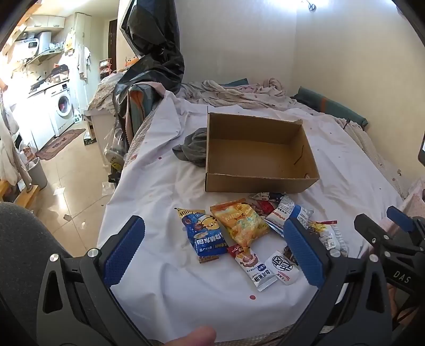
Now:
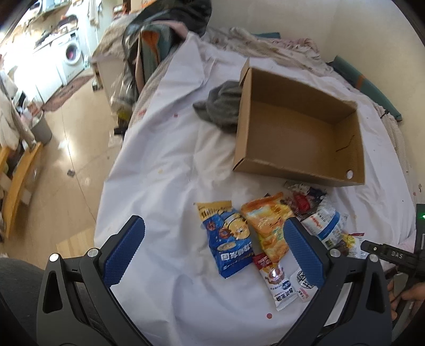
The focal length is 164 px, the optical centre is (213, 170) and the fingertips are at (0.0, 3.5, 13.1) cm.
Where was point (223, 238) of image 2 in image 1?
[198, 230]
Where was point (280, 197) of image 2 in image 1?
[242, 201]
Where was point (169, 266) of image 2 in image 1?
[158, 258]
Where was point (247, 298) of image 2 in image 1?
[228, 281]
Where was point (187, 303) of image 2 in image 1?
[172, 283]
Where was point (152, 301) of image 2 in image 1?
[141, 277]
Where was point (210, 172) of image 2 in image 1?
[188, 193]
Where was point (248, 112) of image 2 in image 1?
[208, 142]
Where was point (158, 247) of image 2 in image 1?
[149, 244]
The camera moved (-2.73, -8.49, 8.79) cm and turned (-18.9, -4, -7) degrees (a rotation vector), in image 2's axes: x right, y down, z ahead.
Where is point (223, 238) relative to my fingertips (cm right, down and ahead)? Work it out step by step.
Match in image 1: (198, 230)
Lens distortion: small
Corrected for the turn = (198, 230) rotated by (18.9, 4, 7) degrees = (207, 172)
Parallax in y = 172 − 238 = -66 px
Pixels from centre = 172 − 170 = 2 px
Depth = (focal length × move down − pixels from centre × move ahead) ÷ parallax = (164 × (-8.49) − 2 × 8.79) ÷ (-66) = (-1392.36 − 17.58) ÷ (-66) = -1409.94 ÷ (-66) = 21.4 cm
Right of the camera ≈ 1.4 cm
Down from the camera ≈ 9.4 cm
Offset = (right, down, depth) − fingertips = (1.4, 9.4, 21.4) − (0.0, 3.5, 13.1) = (1.4, 5.9, 8.3) cm
Between the fingers? no
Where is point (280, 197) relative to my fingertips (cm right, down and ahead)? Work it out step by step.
Match in image 1: (242, 201)
Lens distortion: small
Corrected for the turn = (242, 201) rotated by (18.9, 4, 7) degrees = (253, 151)
Parallax in y = 151 − 197 = -46 px
Pixels from centre = 151 − 170 = -19 px
Depth = (focal length × move down − pixels from centre × move ahead) ÷ parallax = (164 × (-8.49) − (-19) × 8.79) ÷ (-46) = (-1392.36 − (-167.01)) ÷ (-46) = -1225.35 ÷ (-46) = 26.6 cm
Right of the camera ≈ 11.6 cm
Down from the camera ≈ 4.7 cm
Offset = (right, down, depth) − fingertips = (11.6, 4.7, 26.6) − (0.0, 3.5, 13.1) = (11.6, 1.2, 13.5) cm
Between the fingers? no
